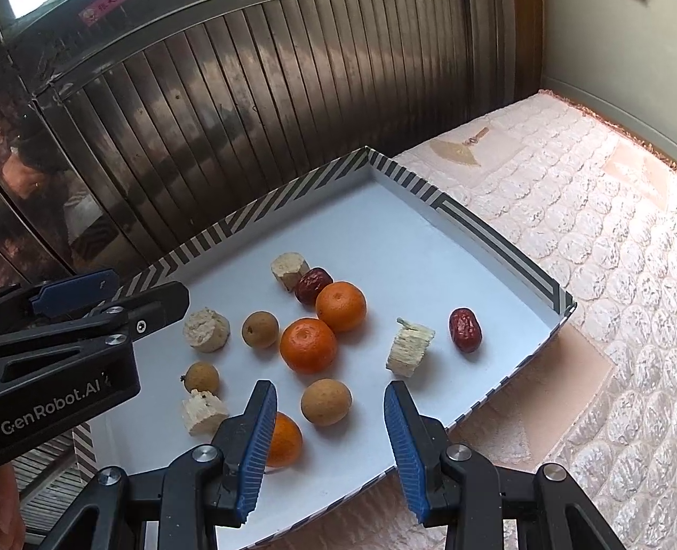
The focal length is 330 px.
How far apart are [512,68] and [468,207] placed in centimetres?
51.9

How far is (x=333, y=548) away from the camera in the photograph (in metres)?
0.133

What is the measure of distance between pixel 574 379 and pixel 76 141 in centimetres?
44.4

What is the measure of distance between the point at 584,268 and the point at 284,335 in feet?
0.787

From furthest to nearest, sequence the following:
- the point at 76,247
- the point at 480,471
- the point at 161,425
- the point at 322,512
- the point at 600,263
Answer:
the point at 76,247, the point at 600,263, the point at 161,425, the point at 322,512, the point at 480,471

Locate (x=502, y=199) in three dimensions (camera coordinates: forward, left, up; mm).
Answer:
(278, -154, 74)

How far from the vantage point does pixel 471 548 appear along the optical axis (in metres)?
0.042

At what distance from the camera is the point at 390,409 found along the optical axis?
0.107 metres

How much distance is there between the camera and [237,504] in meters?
0.058

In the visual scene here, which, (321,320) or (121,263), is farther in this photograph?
(121,263)

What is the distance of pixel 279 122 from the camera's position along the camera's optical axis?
362 millimetres

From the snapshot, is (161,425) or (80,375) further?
(161,425)

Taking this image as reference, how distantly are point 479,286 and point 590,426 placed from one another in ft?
0.416

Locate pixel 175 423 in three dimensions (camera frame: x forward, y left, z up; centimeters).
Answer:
(19.2, 11.4, -10.2)

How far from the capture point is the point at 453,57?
459 mm

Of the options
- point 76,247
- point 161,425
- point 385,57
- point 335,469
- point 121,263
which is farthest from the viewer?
point 385,57

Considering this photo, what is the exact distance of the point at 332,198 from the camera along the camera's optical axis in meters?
0.304

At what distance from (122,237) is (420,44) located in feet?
1.606

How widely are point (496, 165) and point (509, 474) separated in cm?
32.3

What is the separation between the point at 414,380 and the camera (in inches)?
7.37

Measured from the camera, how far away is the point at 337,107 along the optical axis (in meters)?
0.399

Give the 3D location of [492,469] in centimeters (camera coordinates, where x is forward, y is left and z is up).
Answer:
(6.5, -3.9, -4.7)

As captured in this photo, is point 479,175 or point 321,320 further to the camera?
point 479,175
